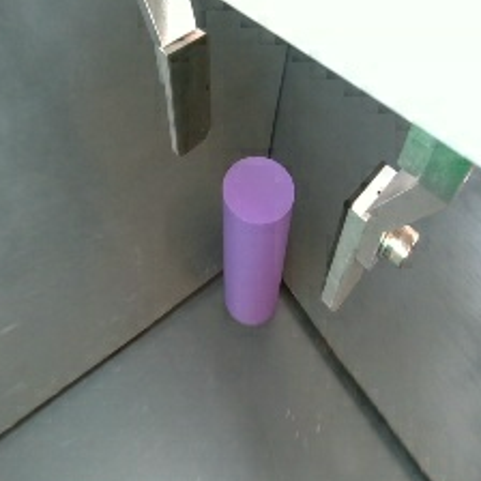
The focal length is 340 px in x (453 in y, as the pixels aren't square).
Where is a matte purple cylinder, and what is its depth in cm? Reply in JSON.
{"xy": [258, 192], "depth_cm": 23.1}
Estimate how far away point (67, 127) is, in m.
0.25
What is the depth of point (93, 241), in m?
0.26
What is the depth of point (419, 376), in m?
0.24
